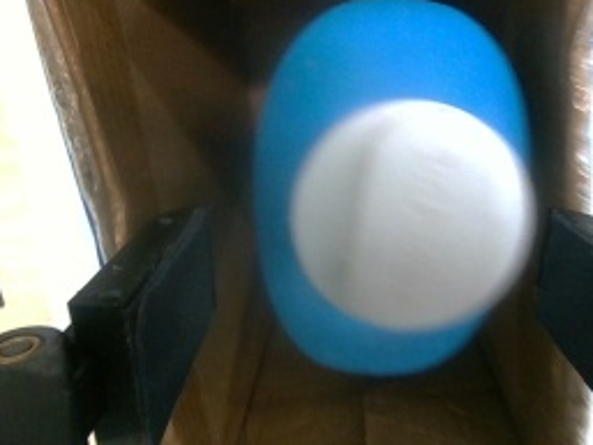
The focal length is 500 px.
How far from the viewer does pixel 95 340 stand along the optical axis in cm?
6.8

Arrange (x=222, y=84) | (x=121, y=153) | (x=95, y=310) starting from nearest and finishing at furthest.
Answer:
(x=95, y=310)
(x=121, y=153)
(x=222, y=84)

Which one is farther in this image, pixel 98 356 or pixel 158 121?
pixel 158 121

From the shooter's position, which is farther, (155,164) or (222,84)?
(222,84)

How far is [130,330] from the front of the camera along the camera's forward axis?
68 millimetres

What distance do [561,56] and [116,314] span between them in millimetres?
90

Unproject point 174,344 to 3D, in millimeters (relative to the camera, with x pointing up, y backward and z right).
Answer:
(-19, -81, -19)

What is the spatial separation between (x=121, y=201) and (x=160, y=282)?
28 mm

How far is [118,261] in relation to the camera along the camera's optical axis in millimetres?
79

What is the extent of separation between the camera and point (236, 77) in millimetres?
225

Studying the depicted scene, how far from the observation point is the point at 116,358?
6.9cm

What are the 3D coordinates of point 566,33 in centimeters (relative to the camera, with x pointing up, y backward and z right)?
(3.6, -9.0, 5.1)

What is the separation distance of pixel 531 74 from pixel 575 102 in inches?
0.74

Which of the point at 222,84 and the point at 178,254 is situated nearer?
the point at 178,254

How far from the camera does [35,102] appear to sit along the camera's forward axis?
0.923 ft

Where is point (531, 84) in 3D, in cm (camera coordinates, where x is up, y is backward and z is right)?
(3.1, -10.8, 5.3)

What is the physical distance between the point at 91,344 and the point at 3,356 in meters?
0.01

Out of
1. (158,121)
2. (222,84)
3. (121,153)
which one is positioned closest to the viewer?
(121,153)

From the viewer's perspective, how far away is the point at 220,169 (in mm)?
188

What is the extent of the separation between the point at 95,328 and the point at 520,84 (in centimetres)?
10.2

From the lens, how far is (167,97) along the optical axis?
14.4cm

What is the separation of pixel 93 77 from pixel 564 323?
0.10 metres

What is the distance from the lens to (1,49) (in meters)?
0.28
